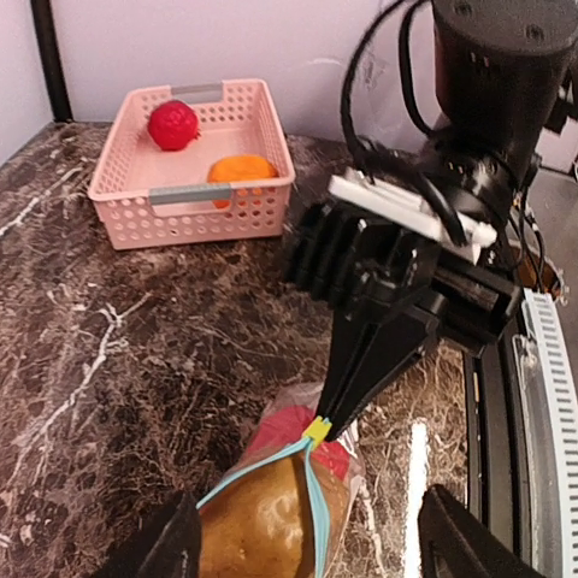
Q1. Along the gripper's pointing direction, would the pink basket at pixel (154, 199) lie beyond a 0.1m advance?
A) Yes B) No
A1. A

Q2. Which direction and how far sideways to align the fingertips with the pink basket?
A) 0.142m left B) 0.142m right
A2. A

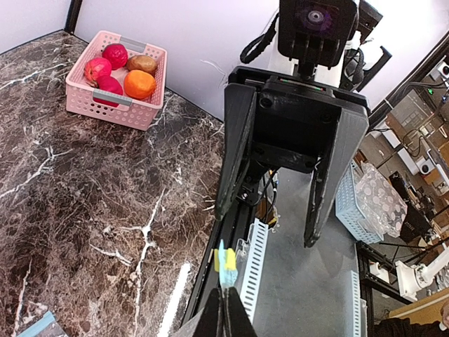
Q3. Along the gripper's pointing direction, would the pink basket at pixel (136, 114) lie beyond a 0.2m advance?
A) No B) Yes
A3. B

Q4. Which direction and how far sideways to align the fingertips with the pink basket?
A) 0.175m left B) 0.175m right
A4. A

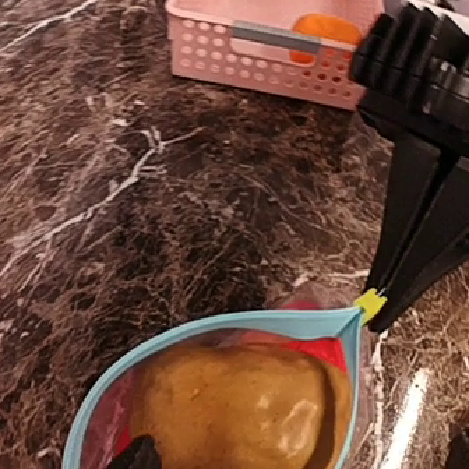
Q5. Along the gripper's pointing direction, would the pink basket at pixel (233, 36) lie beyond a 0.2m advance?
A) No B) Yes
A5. B

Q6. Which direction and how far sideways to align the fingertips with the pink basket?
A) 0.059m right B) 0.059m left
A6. B

